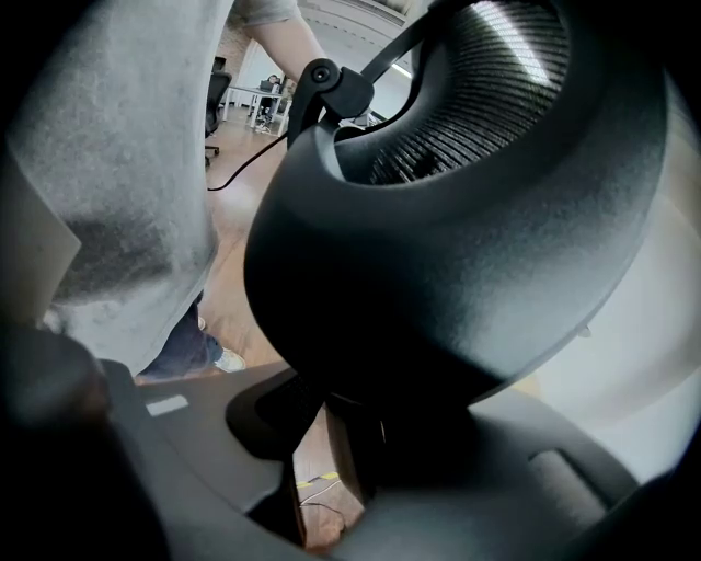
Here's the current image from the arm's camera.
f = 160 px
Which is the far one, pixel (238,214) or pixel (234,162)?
pixel (234,162)

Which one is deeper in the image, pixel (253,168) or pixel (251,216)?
pixel (253,168)

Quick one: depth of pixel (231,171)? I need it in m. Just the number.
1.33

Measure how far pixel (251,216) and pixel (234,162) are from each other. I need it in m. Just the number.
0.98

